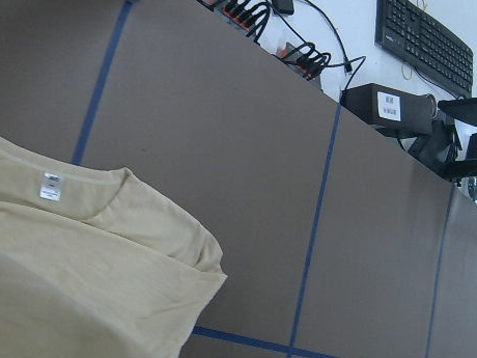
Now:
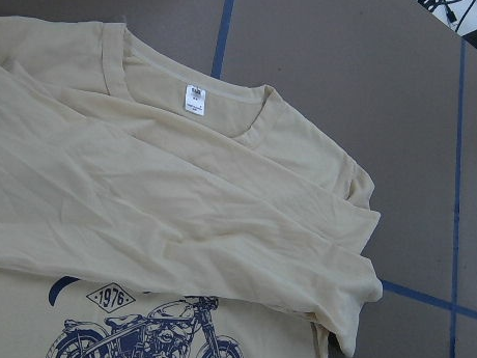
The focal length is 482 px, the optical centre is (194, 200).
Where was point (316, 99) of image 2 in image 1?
[177, 175]
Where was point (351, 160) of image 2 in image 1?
[203, 229]
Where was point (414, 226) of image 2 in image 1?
[261, 283]
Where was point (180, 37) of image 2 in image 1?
[42, 129]
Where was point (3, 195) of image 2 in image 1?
out of view
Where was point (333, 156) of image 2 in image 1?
[187, 227]
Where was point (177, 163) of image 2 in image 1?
[26, 249]
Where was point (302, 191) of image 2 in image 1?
[150, 263]
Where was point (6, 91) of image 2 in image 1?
out of view
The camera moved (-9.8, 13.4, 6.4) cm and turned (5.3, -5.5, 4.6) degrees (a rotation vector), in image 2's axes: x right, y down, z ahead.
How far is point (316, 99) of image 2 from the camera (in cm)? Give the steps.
Match in image 1: (177, 175)
Lens distortion: small
Corrected for the turn = (177, 175) rotated by (-5.3, 5.5, -4.6) degrees = (223, 219)
Parallax in y = 219 - 99 = 120 px
Pixels from centre = 219 - 200 = 19 px
Depth = (focal length * move down - pixels from centre * move ahead) / parallax = (482 * 13.4 - 19 * 6.4) / 120 = (6458.8 - 121.6) / 120 = 6337.2 / 120 = 52.8 cm
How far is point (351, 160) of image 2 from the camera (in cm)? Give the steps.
Match in image 1: (203, 229)
Lens distortion: small
Corrected for the turn = (203, 229) rotated by (-5.3, 5.5, -4.6) degrees = (254, 272)
Parallax in y = 272 - 160 = 112 px
Pixels from centre = 272 - 200 = 72 px
Depth = (focal length * move down - pixels from centre * move ahead) / parallax = (482 * 13.4 - 72 * 6.4) / 112 = (6458.8 - 460.8) / 112 = 5998 / 112 = 53.6 cm
